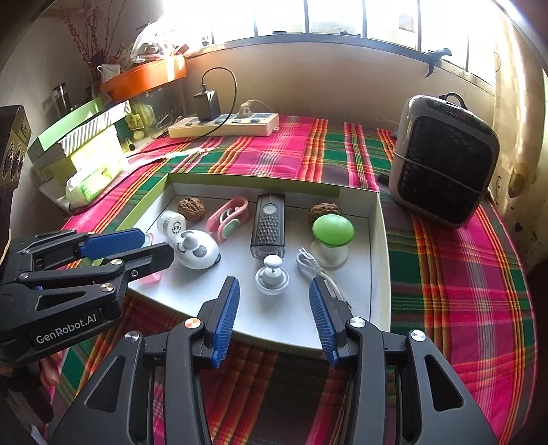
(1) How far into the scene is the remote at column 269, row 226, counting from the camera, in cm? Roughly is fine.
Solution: 17 centimetres.
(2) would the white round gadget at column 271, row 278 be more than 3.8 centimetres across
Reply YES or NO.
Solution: NO.
